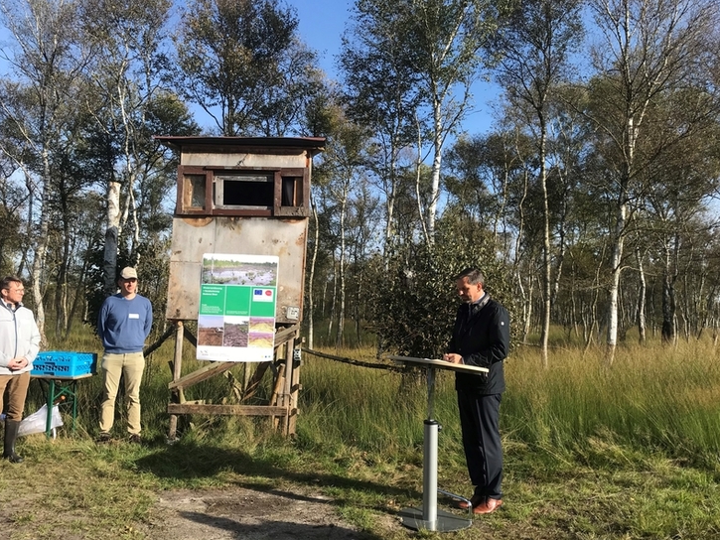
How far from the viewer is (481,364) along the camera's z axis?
4.08 metres

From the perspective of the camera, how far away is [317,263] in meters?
32.4

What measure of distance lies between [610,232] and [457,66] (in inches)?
520

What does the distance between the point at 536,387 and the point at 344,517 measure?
11.6 feet

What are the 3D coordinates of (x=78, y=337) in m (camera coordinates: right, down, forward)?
(-10.98, 2.66, 20.58)

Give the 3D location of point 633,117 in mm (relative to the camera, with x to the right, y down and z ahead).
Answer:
(6483, -3618, 12542)

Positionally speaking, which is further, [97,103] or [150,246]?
[97,103]

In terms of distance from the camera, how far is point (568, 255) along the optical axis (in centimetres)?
2609

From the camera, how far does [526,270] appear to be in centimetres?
2942

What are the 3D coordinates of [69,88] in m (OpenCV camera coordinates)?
(-9.85, -6.14, 17.83)

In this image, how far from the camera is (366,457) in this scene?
5692 millimetres

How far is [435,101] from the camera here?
14.0 meters

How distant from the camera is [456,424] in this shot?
6.19 m

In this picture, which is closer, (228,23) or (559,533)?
(559,533)

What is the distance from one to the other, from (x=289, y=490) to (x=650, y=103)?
12.6m

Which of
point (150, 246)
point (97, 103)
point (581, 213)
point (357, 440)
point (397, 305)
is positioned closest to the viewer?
point (357, 440)

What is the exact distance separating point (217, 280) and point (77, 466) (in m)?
2.38

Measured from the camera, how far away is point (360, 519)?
13.4 ft

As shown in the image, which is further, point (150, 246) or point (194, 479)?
point (150, 246)

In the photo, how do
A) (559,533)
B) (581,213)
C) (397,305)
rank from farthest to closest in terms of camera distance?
(581,213)
(397,305)
(559,533)

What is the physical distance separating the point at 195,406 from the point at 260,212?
240cm

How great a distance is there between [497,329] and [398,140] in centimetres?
1634

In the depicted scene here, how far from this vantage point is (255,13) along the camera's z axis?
704 inches
